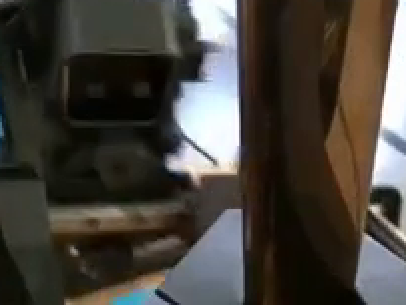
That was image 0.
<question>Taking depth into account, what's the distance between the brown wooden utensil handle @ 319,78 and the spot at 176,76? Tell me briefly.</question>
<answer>About 0.197 m.</answer>
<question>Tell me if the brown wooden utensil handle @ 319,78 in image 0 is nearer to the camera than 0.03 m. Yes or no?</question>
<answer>no</answer>
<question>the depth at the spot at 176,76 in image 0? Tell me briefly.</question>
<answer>Approximately 0.261 m.</answer>
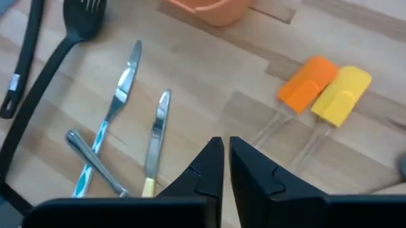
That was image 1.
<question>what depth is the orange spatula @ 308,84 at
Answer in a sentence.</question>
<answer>It's roughly 0.238 m from the lens.</answer>
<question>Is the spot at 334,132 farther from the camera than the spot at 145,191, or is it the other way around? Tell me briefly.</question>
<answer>The spot at 145,191, by depth.</answer>
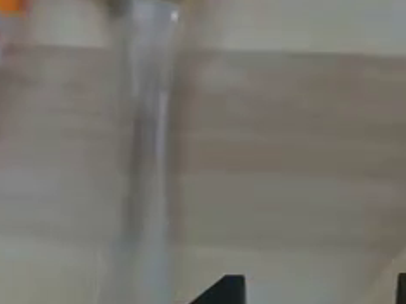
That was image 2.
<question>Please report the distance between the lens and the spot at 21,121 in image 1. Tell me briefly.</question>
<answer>Maybe 0.325 m.</answer>
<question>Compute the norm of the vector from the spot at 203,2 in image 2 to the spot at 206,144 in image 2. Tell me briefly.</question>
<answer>roughly 0.029 m</answer>
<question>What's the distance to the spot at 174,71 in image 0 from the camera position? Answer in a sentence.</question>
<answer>The depth is 0.258 m.</answer>
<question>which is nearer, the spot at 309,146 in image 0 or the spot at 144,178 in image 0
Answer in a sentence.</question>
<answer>I'd say the spot at 309,146 in image 0.</answer>
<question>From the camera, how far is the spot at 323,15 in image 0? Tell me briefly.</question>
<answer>Looks like 0.064 m.</answer>
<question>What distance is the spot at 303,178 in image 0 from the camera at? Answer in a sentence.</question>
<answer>It's 0.071 m away.</answer>
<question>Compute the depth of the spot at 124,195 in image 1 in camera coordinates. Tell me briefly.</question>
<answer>Roughly 0.293 m from the viewpoint.</answer>
